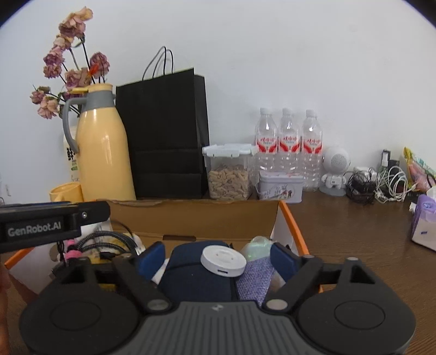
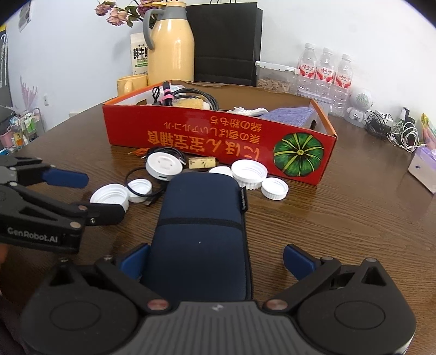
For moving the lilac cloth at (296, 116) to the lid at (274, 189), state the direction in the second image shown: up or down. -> down
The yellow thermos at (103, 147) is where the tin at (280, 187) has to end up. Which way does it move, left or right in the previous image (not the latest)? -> left
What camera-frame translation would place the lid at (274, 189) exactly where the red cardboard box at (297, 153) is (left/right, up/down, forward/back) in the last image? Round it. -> right by 3 centimeters, up by 4 centimeters and forward by 0 centimeters
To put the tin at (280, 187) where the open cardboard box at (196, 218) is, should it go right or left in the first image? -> left
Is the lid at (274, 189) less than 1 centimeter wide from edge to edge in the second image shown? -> no
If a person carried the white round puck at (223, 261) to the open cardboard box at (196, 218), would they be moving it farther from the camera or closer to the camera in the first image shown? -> farther
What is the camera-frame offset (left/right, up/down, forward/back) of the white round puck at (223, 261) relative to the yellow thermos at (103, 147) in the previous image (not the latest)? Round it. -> right by 26 centimeters, down by 16 centimeters and back by 22 centimeters
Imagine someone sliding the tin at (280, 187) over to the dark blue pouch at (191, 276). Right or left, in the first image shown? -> left
